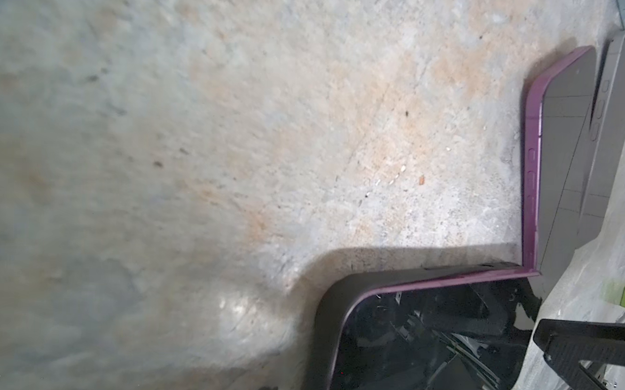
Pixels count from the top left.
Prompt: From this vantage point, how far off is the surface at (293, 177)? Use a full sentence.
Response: The surface at (293, 177) is at a depth of 88 millimetres.

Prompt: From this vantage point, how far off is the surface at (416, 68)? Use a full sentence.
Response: The surface at (416, 68) is at a depth of 108 millimetres.

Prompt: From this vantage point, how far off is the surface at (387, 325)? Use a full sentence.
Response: The surface at (387, 325) is at a depth of 99 millimetres.

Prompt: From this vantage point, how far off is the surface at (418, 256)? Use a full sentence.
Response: The surface at (418, 256) is at a depth of 125 millimetres.

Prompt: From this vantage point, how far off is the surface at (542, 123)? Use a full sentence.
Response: The surface at (542, 123) is at a depth of 147 millimetres.

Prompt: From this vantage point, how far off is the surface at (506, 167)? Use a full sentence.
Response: The surface at (506, 167) is at a depth of 155 millimetres.

